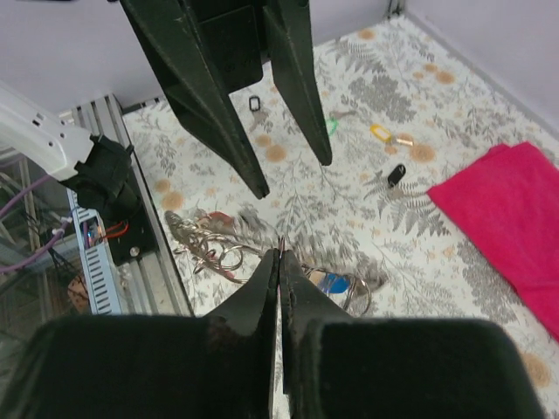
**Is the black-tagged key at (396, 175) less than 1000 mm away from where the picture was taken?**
Yes.

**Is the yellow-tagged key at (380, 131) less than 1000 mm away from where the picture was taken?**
Yes.

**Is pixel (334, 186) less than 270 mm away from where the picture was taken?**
No.

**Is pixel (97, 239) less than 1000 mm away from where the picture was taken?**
Yes.

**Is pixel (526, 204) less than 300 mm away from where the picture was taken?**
No.

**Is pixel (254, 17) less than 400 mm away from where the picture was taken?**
Yes.

